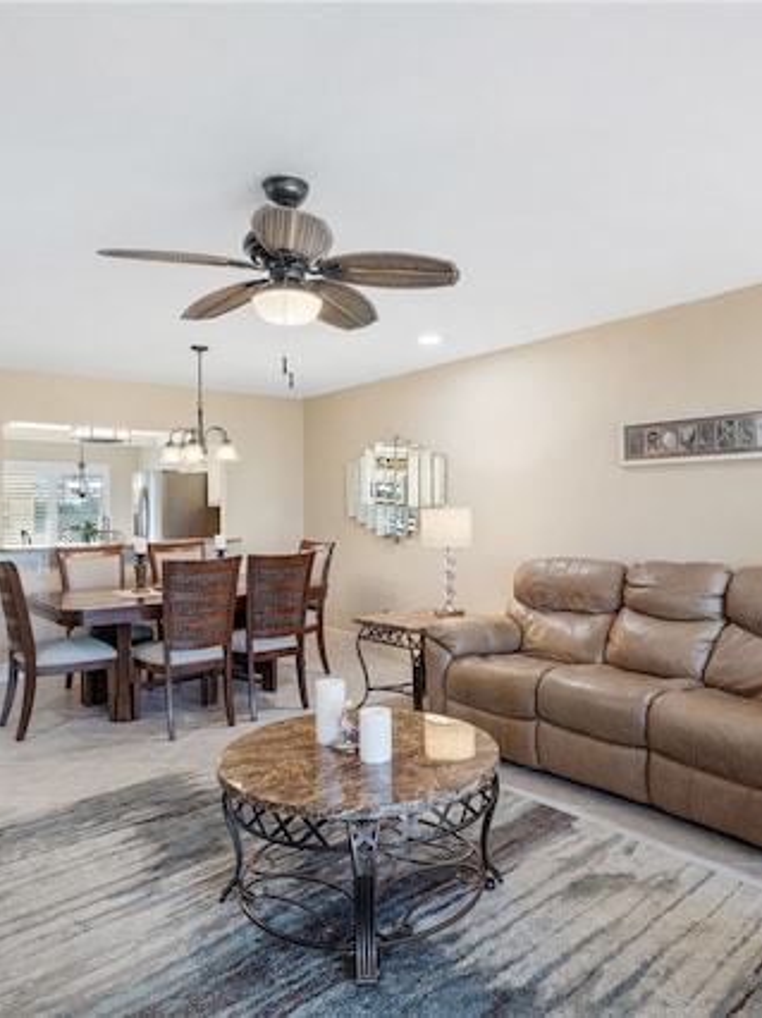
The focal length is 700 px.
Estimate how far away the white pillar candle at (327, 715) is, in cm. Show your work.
Opposite edges: (331, 676), (327, 746)
Real span ≈ 24.0 cm
Span in pixels = √((331 − 327)² + (746 − 676)²) = 70 px
Distance from the camera = focal length × real span / span in pixels = 700 × 24.0 / 70 = 240.0 cm
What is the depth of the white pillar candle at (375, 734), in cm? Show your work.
Opposite edges: (375, 705), (375, 765)
Real span ≈ 19.0 cm
Span in pixels = 765 − 705 = 60 px
Distance from the camera = focal length × real span / span in pixels = 700 × 19.0 / 60 = 221.7 cm
